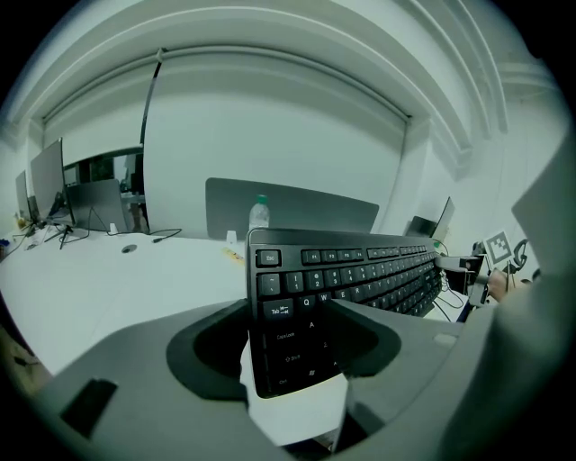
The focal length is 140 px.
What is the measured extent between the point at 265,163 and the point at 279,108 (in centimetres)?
31.5

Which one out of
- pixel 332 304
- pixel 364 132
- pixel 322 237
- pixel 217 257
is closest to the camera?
pixel 332 304

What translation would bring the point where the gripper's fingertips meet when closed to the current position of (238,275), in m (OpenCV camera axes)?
(-0.158, 0.081, 0.276)

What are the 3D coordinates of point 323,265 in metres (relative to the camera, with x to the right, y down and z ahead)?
(0.027, 0.026, 0.101)

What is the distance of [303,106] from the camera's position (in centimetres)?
59.1

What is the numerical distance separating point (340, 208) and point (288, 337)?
0.577 m

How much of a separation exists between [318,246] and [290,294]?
0.041m

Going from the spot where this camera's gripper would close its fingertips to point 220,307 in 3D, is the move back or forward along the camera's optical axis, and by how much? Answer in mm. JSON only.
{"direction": "back", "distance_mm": 41}

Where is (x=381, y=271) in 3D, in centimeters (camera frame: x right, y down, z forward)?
(8.8, 3.8, 11.1)

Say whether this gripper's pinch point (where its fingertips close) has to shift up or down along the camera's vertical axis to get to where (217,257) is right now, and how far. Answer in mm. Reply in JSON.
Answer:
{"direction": "down", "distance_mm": 41}

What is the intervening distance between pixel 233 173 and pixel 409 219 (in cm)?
122.5

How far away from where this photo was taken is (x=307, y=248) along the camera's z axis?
10.1 cm

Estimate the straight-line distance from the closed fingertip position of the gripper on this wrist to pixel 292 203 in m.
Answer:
0.440

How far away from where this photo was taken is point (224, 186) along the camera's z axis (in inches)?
17.24

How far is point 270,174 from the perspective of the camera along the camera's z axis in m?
0.716

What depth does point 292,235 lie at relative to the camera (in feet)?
0.331

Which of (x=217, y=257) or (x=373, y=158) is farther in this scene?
(x=373, y=158)

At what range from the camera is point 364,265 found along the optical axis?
0.356ft

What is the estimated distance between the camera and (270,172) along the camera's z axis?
2.333ft

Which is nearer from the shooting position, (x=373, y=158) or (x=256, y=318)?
(x=256, y=318)

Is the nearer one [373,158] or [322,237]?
[322,237]

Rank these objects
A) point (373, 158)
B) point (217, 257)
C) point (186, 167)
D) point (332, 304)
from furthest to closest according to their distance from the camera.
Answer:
point (373, 158) > point (186, 167) > point (217, 257) > point (332, 304)

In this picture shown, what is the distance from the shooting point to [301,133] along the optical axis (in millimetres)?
655

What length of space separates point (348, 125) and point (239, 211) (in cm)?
82.3

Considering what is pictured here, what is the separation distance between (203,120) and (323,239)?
2.792ft

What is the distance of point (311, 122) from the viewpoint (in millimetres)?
637

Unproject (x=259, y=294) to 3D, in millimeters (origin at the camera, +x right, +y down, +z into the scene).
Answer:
(-18, 42, 83)
